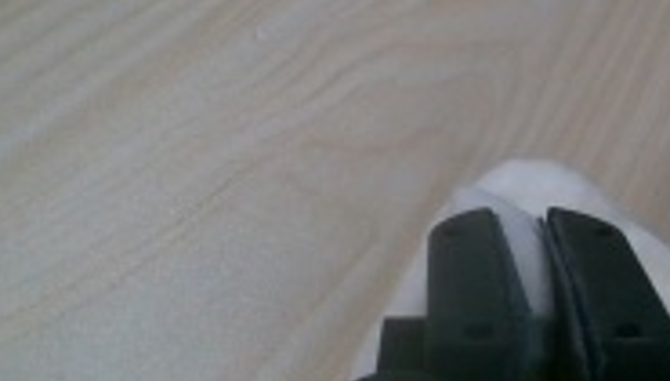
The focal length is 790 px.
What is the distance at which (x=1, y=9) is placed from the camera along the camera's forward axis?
0.552 ft

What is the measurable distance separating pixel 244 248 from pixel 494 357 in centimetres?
8.6

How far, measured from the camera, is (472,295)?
83 mm

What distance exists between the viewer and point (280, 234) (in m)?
0.158

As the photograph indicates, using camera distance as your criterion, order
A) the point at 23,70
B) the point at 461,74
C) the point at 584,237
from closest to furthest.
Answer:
the point at 584,237
the point at 23,70
the point at 461,74

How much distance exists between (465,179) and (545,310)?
87 mm

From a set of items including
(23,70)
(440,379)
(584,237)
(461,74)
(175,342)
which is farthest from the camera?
(461,74)

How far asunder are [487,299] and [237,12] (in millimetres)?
120

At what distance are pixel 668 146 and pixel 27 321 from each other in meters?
0.155

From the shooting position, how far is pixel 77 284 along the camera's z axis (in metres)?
0.143

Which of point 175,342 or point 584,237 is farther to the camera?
point 175,342

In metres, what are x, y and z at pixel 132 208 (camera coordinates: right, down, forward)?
(-0.037, 0.004, 0.153)

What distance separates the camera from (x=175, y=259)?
149 millimetres

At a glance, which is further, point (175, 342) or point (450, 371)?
point (175, 342)

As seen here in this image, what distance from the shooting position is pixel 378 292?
156mm

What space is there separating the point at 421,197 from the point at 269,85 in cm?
4.1

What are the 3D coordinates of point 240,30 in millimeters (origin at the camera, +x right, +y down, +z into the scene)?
(-20, -35, 181)

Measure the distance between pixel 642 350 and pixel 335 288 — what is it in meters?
0.089

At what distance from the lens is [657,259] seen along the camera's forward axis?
0.171 meters

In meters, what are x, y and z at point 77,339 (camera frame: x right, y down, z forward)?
(-0.042, 0.025, 0.138)

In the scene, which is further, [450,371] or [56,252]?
[56,252]

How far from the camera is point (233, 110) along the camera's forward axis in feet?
0.556

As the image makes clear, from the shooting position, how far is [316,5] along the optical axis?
19.1 cm
